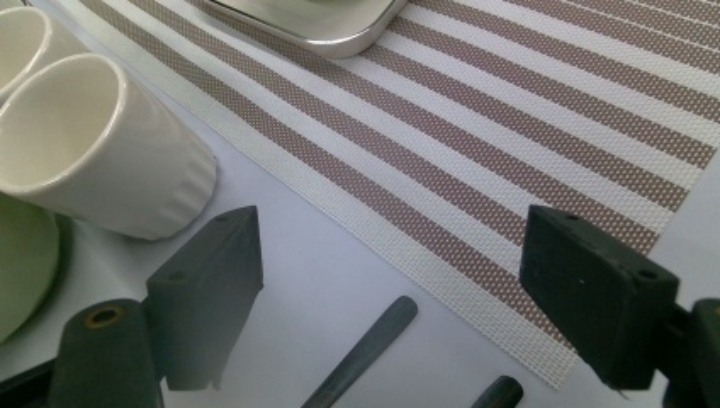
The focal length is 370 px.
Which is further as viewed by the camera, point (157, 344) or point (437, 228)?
point (437, 228)

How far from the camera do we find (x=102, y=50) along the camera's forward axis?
0.258m

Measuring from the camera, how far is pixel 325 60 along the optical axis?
21.0 cm

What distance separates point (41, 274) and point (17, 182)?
65mm

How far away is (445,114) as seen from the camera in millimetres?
180

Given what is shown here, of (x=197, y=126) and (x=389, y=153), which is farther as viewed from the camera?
(x=197, y=126)

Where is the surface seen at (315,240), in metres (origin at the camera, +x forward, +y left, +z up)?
(0.170, 0.020, -0.018)

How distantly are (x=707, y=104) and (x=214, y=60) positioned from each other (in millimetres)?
253

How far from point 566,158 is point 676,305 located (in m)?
0.106

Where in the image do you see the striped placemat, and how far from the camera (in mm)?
(510, 153), 165 mm

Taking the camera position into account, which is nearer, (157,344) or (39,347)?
(157,344)

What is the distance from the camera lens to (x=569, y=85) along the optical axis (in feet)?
0.562

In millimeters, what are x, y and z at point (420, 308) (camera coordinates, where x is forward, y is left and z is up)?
(149, -25, -43)

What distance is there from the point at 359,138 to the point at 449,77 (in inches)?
2.19

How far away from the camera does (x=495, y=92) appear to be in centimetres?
17.9

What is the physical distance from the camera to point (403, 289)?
0.154 meters

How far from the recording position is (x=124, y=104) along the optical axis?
133mm

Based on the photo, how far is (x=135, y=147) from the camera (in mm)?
138
